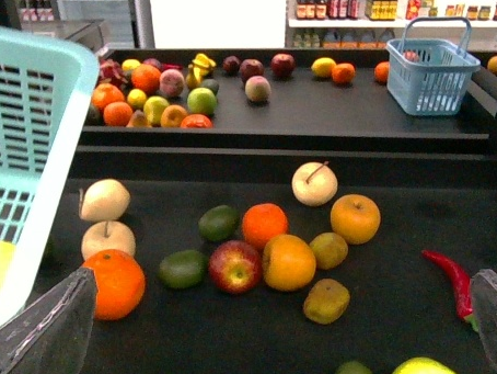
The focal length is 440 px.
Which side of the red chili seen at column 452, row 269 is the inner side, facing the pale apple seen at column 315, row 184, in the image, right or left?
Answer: left
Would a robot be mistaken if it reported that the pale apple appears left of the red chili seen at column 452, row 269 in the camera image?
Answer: no
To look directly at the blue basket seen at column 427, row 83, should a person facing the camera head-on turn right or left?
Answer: left
